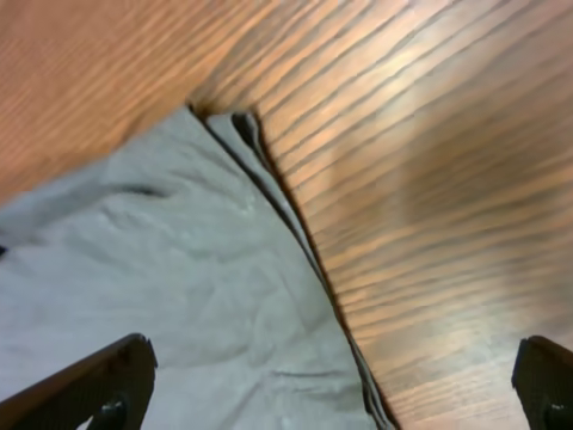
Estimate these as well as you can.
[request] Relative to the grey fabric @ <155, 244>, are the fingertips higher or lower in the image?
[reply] Lower
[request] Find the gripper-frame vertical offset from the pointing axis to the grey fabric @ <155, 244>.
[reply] Down 4.6cm
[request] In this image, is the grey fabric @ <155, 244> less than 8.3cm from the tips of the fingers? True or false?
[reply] False
